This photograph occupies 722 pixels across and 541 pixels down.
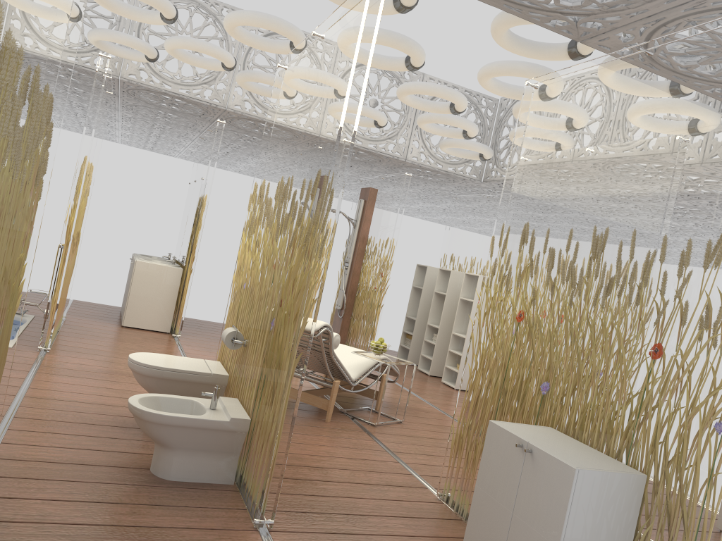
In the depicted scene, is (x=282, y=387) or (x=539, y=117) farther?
(x=539, y=117)

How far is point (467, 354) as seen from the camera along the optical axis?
3.81 m

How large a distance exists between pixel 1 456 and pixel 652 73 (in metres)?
3.62

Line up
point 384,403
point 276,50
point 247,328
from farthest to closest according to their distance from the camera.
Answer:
1. point 384,403
2. point 276,50
3. point 247,328

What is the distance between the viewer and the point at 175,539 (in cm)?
265

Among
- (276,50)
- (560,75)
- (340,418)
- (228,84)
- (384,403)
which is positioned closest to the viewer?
(560,75)

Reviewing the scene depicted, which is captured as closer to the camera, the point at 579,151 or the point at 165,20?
the point at 579,151

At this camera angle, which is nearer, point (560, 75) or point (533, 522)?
point (533, 522)

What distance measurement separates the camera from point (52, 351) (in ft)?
17.8

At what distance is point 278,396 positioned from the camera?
2.94 m

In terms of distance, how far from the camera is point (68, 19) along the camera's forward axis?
2377mm

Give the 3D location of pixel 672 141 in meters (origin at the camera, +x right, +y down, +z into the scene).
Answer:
(1.33, -0.55, 2.68)

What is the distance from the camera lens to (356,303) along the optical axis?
8956mm

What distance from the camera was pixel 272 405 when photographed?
301 cm

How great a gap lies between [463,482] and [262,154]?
2.54 meters

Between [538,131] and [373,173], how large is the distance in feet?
22.3

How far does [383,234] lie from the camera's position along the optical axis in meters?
8.53

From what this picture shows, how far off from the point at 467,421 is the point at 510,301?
0.76 meters

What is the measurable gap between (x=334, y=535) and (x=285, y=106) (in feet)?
8.40

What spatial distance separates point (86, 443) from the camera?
3510 mm

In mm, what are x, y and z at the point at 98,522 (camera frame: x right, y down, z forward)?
(-1117, 1072, 2660)

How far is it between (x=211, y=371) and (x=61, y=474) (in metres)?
1.14

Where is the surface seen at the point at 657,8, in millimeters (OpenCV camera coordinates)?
(1410, -1249, 2974)
